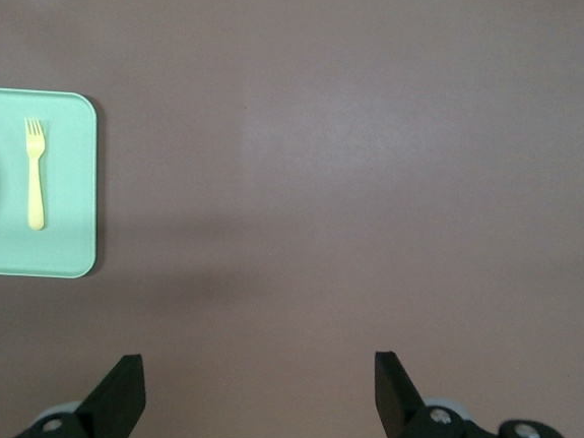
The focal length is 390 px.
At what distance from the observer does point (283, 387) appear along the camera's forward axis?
608mm

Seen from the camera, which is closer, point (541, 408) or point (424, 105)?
point (424, 105)

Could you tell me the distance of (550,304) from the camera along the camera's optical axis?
23.82 inches

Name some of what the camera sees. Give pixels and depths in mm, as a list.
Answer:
- tray [71,174]: 558 mm
- fork [36,174]: 554 mm

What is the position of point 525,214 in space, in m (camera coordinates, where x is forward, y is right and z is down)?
(0.588, 0.348, -0.006)

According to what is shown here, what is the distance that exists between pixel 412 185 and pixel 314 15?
0.278 m

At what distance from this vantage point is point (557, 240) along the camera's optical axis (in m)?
0.593

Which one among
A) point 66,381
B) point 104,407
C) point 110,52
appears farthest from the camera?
point 66,381

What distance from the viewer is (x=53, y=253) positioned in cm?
57.0

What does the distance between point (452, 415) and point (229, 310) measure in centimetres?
51.3

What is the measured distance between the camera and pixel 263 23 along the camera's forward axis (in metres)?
0.544

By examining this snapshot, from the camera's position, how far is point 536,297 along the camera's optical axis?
1.979 feet

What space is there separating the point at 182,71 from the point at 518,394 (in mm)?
708

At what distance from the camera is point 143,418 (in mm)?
607

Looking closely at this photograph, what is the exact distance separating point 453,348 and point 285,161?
38.5 cm

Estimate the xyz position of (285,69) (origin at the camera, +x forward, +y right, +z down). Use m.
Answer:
(0.552, -0.009, -0.211)

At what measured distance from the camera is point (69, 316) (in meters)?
0.585

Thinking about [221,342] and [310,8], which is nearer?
[310,8]
